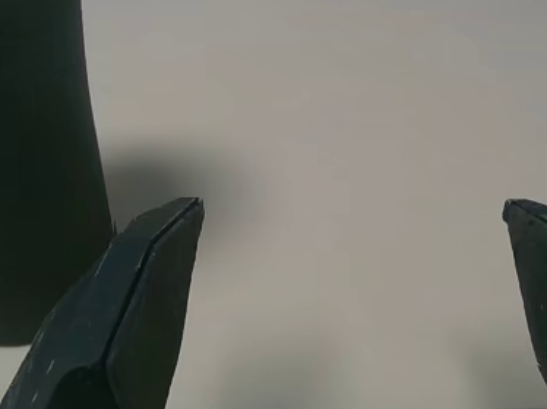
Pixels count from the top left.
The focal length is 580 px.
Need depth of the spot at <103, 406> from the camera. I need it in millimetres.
Looks like 80 mm.
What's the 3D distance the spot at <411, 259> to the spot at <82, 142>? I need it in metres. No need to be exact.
0.13 m or so.
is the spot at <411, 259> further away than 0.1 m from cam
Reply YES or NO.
YES
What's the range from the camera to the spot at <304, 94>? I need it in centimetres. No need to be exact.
I'd estimate 32 cm.
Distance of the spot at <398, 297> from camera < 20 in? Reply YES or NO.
YES
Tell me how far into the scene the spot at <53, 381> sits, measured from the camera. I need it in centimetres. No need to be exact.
8 cm, roughly.
